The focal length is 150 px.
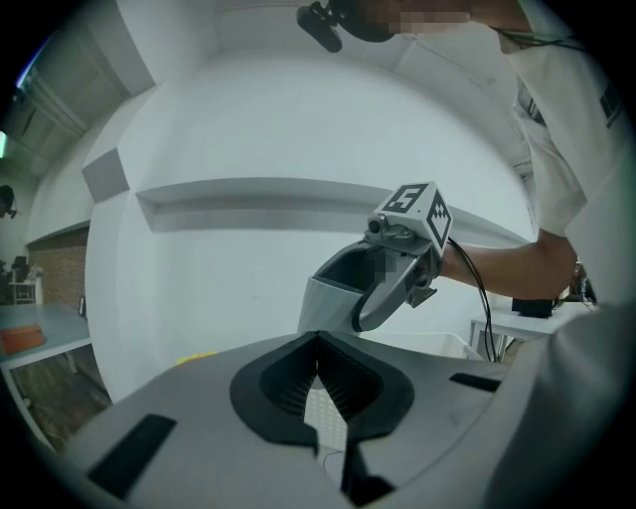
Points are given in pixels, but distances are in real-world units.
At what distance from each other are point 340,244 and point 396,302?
54.3 cm

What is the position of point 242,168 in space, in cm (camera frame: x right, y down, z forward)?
(-27.5, -31.7, 47.9)

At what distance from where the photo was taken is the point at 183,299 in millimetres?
536

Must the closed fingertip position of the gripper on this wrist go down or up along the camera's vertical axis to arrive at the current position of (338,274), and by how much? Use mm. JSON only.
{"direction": "up", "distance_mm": 24}

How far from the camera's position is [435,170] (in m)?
0.652

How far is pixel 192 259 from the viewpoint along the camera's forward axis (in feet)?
1.838

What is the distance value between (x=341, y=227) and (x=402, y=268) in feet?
1.823

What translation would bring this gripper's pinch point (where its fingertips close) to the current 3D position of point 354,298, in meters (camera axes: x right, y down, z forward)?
(0.026, -0.013, 0.021)

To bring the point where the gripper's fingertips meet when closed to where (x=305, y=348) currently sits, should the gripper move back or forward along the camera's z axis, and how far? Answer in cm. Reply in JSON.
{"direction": "back", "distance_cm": 1.9}

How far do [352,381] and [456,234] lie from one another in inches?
47.64

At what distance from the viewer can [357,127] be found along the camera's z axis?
59.4 centimetres

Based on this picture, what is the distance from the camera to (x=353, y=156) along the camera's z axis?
0.560 meters

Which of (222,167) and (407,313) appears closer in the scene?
(222,167)

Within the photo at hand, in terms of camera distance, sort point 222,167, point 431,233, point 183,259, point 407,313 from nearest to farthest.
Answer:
point 431,233 < point 222,167 < point 183,259 < point 407,313

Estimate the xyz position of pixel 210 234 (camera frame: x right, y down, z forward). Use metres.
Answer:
(-0.476, -0.088, 0.584)

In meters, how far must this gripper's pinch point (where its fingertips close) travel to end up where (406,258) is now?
0.105

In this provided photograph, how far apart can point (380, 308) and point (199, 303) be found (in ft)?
2.427

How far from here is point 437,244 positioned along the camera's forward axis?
14.3 centimetres

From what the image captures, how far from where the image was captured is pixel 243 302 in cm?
58.3

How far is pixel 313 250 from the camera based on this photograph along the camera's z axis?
25.47 inches

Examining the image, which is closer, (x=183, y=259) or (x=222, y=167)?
(x=222, y=167)

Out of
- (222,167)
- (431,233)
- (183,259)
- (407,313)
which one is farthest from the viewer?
(407,313)

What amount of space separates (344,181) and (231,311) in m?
0.708

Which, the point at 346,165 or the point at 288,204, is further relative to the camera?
the point at 288,204

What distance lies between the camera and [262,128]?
0.513 meters

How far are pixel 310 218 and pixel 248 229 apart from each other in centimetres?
27.5

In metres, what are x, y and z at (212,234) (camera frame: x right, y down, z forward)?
(-0.466, -0.087, 0.585)
